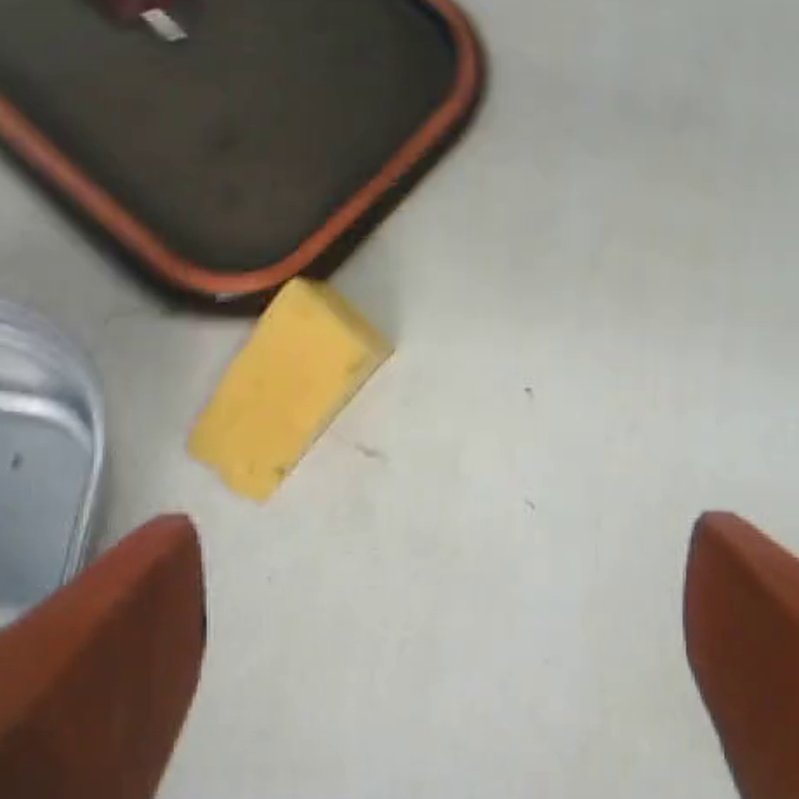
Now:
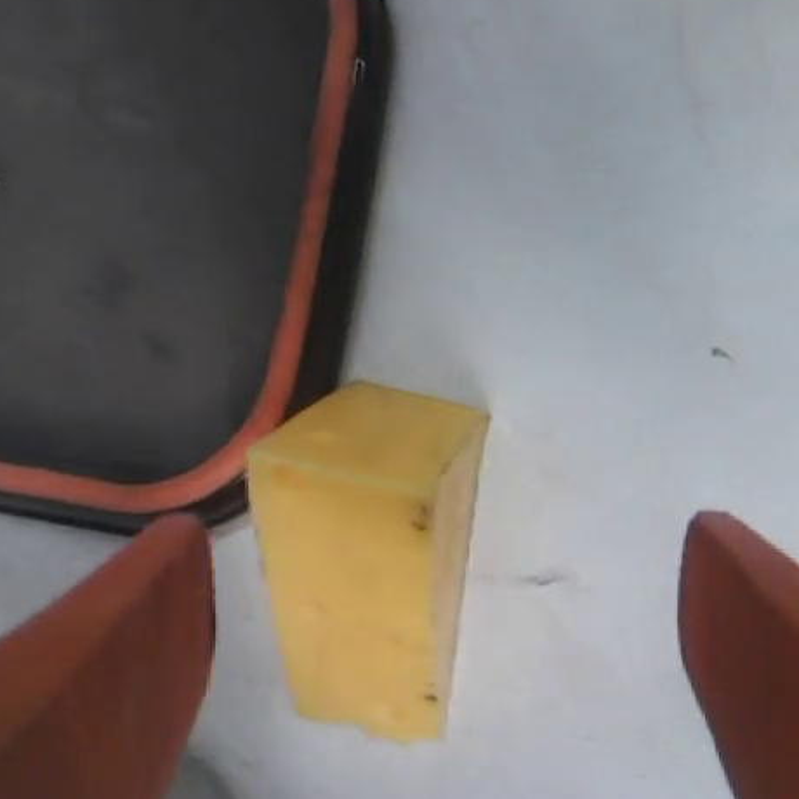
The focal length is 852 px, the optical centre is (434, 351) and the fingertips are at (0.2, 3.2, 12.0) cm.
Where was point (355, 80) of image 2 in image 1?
[442, 134]
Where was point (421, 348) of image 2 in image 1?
[380, 293]
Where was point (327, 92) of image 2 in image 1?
[422, 129]
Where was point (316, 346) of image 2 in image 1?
[329, 255]
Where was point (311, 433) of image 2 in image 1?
[319, 295]
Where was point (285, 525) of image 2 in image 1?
[277, 332]
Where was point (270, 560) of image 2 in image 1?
[252, 346]
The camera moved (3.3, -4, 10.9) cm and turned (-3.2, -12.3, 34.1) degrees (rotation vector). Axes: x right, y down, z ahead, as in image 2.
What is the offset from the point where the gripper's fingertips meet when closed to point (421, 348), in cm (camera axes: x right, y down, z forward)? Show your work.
Same point in image 1: (380, 293)
Lens distortion: small
Without the rotation = (380, 293) rotated by (3.2, 12.3, -34.1) degrees = (516, 235)
Disparity in y = 235 − 348 = -113 px
Pixels from centre = 235 − 351 = -116 px
Depth = (focal length × move down − pixels from centre × move ahead) ÷ disparity = (852 × (-4) − (-116) × 10.9) ÷ (-113) = (-3408 − (-1264.4)) ÷ (-113) = -2143.6 ÷ (-113) = 19.0 cm
Right of the camera = (x − centre x) × depth ÷ focal length = (421 − 434) × 19.0 ÷ 852 = -0.3 cm
Down from the camera = (y − centre y) × depth ÷ focal length = (348 − 351) × 19.0 ÷ 852 = -0.1 cm
From the fingertips = (right, down, depth) − fingertips = (-0.3, -0.1, 19.0) − (0.2, 3.2, 12.0) = (-0.5, -3.3, 7.0) cm
Between the fingers? no
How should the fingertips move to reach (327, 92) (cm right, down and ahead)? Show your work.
Same point in image 1: (422, 129)
Lens distortion: small
Without the rotation = (422, 129) rotated by (3.2, 12.3, -34.1) degrees = (457, 72)
Disparity in x = 457 − 327 = 130 px
Pixels from centre = 457 − 434 = 23 px
Depth = (focal length × move right − pixels from centre × move ahead) ÷ disparity = (852 × 3.3 − 23 × 10.9) ÷ 130 = (2811.6 − 250.7) ÷ 130 = 2560.9 ÷ 130 = 19.7 cm
Right of the camera = (x − centre x) × depth ÷ focal length = (327 − 434) × 19.7 ÷ 852 = -2.5 cm
Down from the camera = (y − centre y) × depth ÷ focal length = (92 − 351) × 19.7 ÷ 852 = -6.0 cm
From the fingertips = (right, down, depth) − fingertips = (-2.5, -6.0, 19.7) − (0.2, 3.2, 12.0) = (-2.7, -9.2, 7.7) cm
Between the fingers? no
